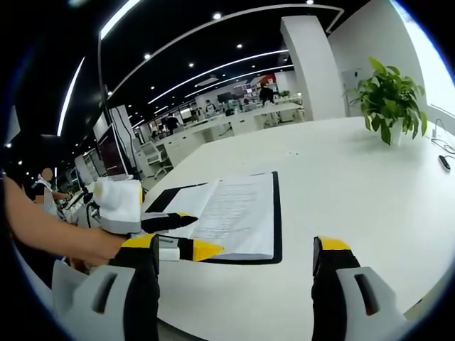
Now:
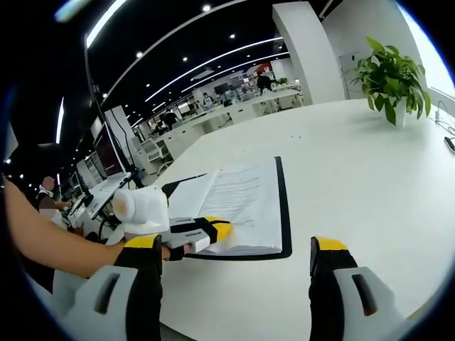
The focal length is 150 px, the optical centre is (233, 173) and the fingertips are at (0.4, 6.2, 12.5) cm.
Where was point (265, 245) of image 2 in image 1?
[258, 252]
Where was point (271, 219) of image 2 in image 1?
[265, 228]
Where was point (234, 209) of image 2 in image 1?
[232, 217]
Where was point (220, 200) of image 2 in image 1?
[218, 209]
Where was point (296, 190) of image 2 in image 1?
[291, 203]
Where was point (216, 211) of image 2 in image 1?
[214, 218]
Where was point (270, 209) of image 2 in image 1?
[265, 220]
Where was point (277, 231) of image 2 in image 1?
[270, 240]
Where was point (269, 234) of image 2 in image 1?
[262, 242]
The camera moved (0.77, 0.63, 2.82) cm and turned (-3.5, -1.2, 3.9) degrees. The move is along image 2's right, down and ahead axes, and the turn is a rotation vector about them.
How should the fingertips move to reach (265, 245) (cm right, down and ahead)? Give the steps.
Same point in image 1: (258, 252)
Lens distortion: too large to triangulate
Depth ~ 20.7 cm
Right of the camera ~ 4.9 cm
Down from the camera ~ 10.9 cm
Offset = (right, down, depth) - fingertips = (4.9, 10.9, 20.7) - (0.4, 6.2, 12.5) = (4.5, 4.7, 8.2) cm
Between the fingers? no
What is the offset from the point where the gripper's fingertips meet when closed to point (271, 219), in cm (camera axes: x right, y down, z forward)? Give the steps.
Same point in image 1: (265, 228)
Lens distortion: small
With the camera's turn undone = (265, 228) rotated by (3.5, 1.2, -3.9) degrees = (271, 216)
Parallax in y = 216 - 219 = -3 px, too small to triangulate
Depth ~ 24.8 cm
Right of the camera ~ 6.7 cm
Down from the camera ~ 7.9 cm
Offset = (right, down, depth) - fingertips = (6.7, 7.9, 24.8) - (0.4, 6.2, 12.5) = (6.3, 1.7, 12.3) cm
Between the fingers? no
